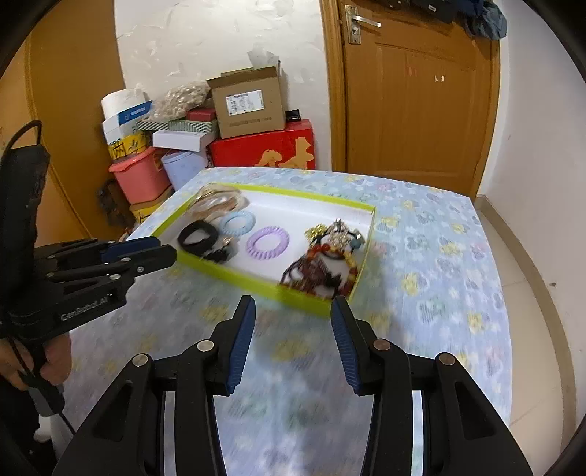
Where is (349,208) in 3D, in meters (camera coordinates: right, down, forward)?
(0.076, -0.048, 0.286)

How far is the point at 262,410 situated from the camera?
0.147 m

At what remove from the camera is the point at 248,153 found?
0.792 m

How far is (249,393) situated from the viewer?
0.522 ft

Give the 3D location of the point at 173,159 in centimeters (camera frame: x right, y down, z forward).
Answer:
(-43.4, -31.8, 70.3)

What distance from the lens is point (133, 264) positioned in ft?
0.420

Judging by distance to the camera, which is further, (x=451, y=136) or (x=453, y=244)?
(x=451, y=136)

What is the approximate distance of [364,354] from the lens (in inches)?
2.96

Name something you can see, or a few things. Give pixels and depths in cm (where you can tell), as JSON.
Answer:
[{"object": "black band", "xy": [197, 236]}, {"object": "pale blue flowered cloth", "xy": [439, 278], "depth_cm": 21.7}, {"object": "blue coil band", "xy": [239, 221]}, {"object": "shallow lime-green tray", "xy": [234, 274], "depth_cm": 21.8}, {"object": "purple coil band", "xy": [267, 240]}]

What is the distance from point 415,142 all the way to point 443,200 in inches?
28.68

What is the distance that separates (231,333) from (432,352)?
0.601ft

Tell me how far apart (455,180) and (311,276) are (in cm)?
120.1

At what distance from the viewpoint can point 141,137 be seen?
2.171 feet

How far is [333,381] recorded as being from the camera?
0.161 meters

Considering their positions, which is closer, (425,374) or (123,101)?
(425,374)

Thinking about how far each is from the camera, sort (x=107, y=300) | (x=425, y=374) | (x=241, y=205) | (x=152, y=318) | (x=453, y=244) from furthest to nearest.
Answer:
1. (x=241, y=205)
2. (x=453, y=244)
3. (x=152, y=318)
4. (x=107, y=300)
5. (x=425, y=374)

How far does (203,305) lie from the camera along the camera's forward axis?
22.8 centimetres

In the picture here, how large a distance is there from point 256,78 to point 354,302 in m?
0.756
